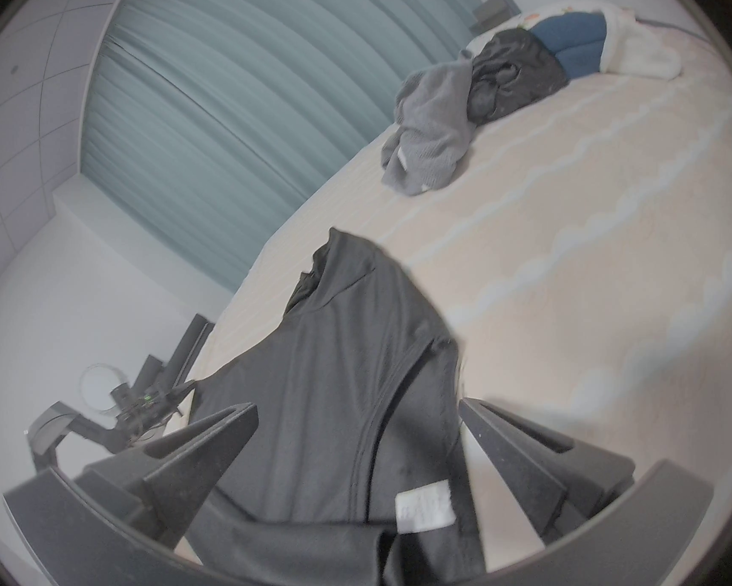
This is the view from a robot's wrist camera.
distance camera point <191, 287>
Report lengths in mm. 2004 millimetres
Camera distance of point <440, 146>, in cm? 21.7 centimetres
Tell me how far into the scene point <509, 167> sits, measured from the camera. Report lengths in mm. 177 millimetres
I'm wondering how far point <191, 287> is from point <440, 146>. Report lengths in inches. 105.5 inches
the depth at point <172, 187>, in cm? 139.9 centimetres
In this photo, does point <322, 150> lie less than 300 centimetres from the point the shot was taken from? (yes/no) yes
